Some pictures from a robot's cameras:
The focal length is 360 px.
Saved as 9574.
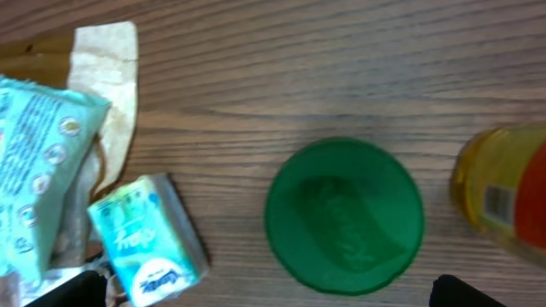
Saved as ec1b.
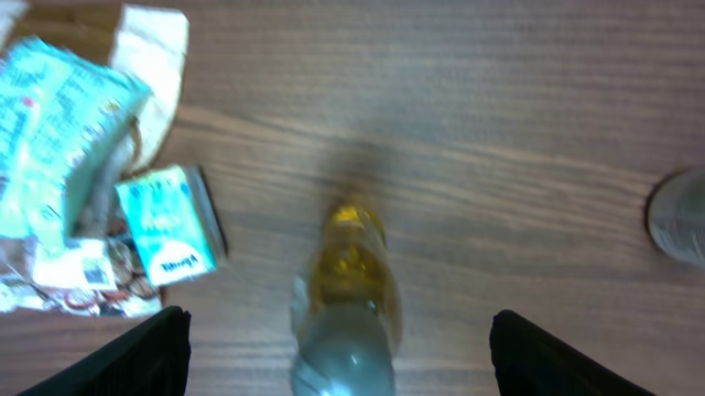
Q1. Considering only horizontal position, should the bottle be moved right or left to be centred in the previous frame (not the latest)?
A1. left

